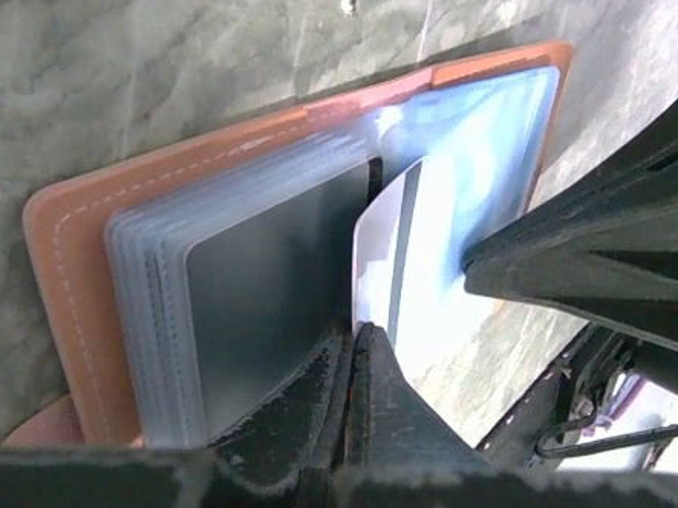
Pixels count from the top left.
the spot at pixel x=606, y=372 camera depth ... 15.5 in.
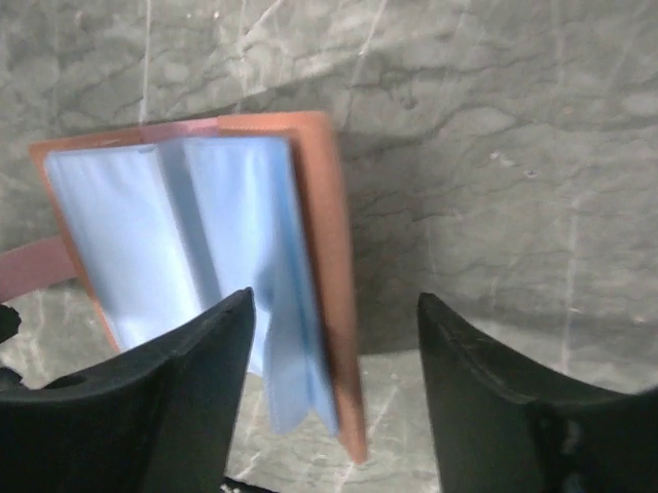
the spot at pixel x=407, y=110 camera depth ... 5.2 in.
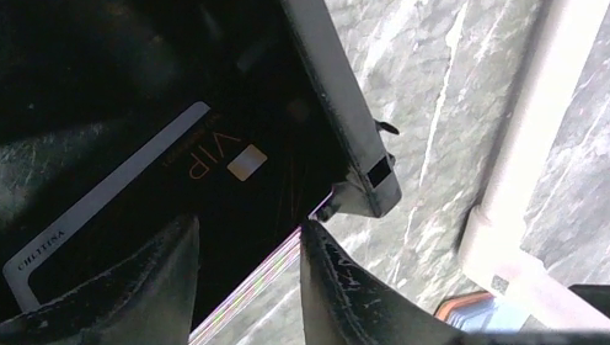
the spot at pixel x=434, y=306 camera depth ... 15.5 in.
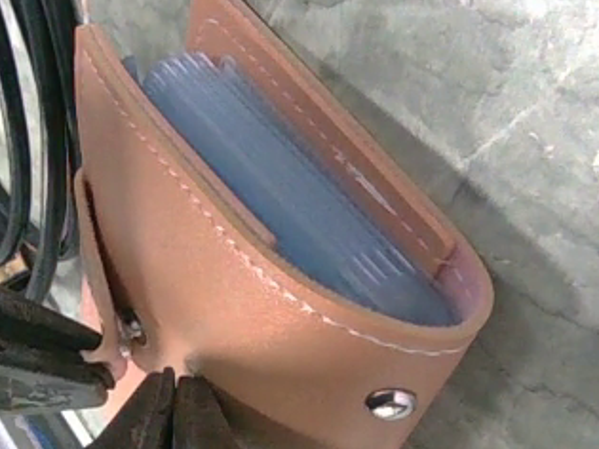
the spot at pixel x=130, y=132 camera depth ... 4.8 in.
